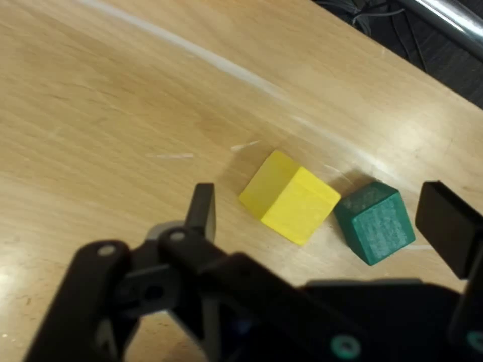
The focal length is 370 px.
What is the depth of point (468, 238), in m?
0.124
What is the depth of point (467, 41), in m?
0.281
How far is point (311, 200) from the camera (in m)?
0.212
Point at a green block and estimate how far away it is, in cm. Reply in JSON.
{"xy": [370, 212], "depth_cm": 23.3}
